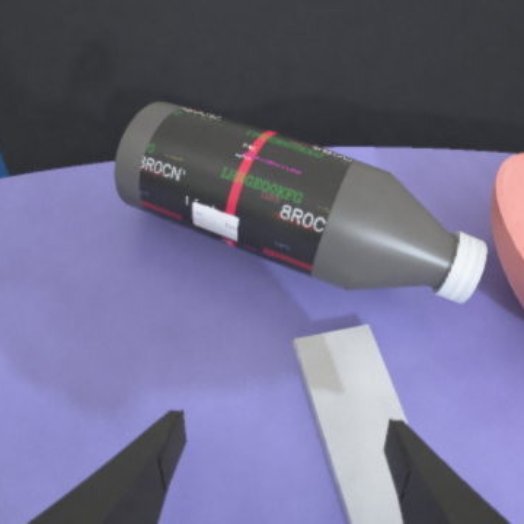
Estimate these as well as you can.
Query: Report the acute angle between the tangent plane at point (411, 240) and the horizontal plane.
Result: 45°.
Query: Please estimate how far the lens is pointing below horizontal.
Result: 52°.
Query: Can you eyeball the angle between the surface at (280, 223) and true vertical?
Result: 25°.
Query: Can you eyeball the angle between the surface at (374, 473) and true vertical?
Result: 90°.
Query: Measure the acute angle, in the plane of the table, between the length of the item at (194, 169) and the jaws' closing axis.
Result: 19°.
